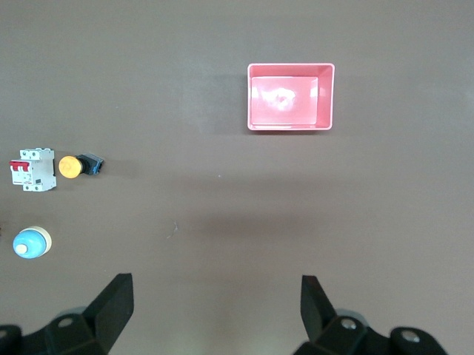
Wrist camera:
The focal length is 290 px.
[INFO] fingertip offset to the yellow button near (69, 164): Left by 10.9 inches / up by 1.8 inches / forward by 13.3 inches
